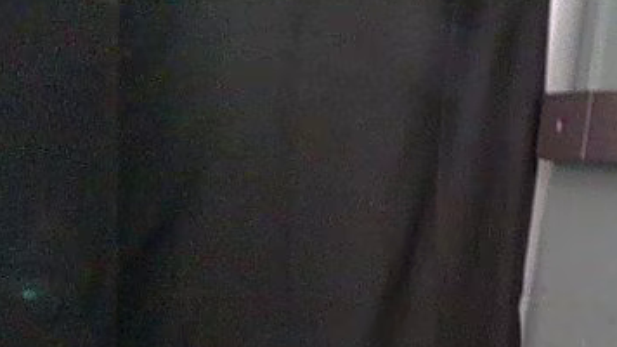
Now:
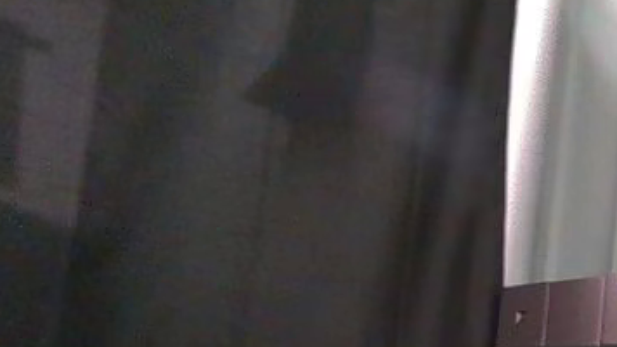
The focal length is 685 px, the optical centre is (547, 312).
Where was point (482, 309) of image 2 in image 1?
[522, 117]
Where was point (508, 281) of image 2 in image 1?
[550, 87]
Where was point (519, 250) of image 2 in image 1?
[563, 49]
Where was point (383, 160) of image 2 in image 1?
out of view
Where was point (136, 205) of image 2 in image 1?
out of view
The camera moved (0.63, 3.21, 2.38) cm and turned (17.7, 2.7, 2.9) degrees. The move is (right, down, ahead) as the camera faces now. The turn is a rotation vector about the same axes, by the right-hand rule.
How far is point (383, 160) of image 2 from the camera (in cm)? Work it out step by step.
Same point in image 1: out of view, so can't triangulate
Estimated depth ≈ 87.7 cm
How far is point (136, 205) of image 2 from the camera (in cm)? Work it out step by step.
Same point in image 1: out of view, so can't triangulate
Estimated depth ≈ 70.8 cm
